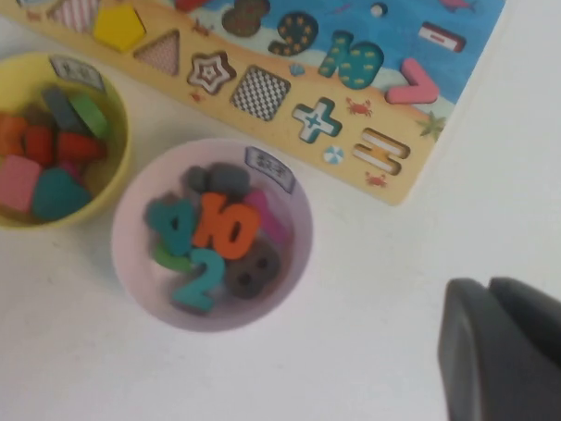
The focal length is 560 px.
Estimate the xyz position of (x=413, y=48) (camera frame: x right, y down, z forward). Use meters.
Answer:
(0.094, -0.115, 0.400)

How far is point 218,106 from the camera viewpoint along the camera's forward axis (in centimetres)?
39.2

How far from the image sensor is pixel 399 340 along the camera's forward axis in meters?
0.360

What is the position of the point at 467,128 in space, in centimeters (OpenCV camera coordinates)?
(12.9, -5.7, 39.1)

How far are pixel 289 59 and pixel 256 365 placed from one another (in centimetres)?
21.2

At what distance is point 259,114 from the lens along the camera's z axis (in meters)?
0.391

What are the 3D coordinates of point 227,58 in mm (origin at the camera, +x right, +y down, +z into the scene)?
(-38, -109, 400)

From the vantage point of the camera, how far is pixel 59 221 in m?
0.329

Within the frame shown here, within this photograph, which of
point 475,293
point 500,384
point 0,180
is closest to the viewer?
point 500,384

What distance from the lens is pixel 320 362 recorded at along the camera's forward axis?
0.357m

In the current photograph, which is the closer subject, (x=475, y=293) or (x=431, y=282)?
(x=475, y=293)

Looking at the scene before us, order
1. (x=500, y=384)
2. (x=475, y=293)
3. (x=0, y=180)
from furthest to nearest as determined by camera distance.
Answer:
(x=0, y=180) → (x=475, y=293) → (x=500, y=384)

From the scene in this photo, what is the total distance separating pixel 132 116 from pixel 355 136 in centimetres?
15.7

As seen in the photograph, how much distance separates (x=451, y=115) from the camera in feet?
1.285

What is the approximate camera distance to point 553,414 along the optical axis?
0.068 meters

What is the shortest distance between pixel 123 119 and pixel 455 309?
0.305 metres

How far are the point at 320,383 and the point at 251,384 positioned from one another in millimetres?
44

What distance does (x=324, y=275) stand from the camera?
369 mm

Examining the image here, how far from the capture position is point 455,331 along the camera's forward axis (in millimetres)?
109

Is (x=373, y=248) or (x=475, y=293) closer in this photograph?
(x=475, y=293)

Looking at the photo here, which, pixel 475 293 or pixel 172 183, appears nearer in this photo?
pixel 475 293

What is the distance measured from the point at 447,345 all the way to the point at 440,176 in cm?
28.3

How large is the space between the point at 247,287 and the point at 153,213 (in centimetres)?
7.7
